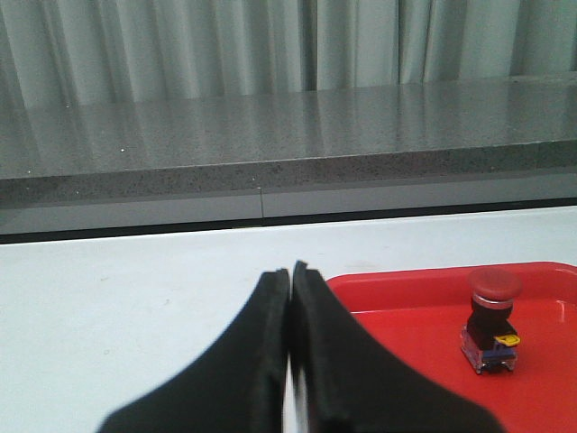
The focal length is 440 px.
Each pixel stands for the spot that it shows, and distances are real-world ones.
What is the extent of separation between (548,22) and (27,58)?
1251 millimetres

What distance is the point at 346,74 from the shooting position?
1.093m

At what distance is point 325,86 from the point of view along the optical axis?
1.096 m

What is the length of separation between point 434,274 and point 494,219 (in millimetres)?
226

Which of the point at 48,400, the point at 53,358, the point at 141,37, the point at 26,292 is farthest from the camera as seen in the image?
the point at 141,37

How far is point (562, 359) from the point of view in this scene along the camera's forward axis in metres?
0.361

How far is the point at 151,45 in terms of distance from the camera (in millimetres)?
1062

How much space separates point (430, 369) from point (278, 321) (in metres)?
0.314

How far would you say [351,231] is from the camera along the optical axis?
1.989ft

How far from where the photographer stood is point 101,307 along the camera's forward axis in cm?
48.1

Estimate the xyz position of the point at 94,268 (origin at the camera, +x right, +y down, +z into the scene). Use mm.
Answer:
(-246, 91, 561)

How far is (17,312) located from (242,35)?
0.749 meters

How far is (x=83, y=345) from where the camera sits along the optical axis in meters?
0.424

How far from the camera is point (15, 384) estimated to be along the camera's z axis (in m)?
0.382

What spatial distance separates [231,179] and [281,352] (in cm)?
53.7

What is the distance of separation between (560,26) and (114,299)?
3.793 ft

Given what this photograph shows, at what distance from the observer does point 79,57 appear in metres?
1.056

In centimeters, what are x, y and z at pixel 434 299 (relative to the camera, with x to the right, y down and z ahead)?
(14.1, 10.0, 43.3)

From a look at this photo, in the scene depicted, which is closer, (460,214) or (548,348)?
(548,348)

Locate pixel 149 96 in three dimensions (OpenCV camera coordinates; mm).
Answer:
(-348, -247, 1104)

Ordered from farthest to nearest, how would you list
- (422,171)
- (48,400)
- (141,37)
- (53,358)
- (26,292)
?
(141,37)
(422,171)
(26,292)
(53,358)
(48,400)

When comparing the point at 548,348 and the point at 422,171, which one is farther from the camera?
the point at 422,171

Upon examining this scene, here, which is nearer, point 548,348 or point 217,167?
point 548,348
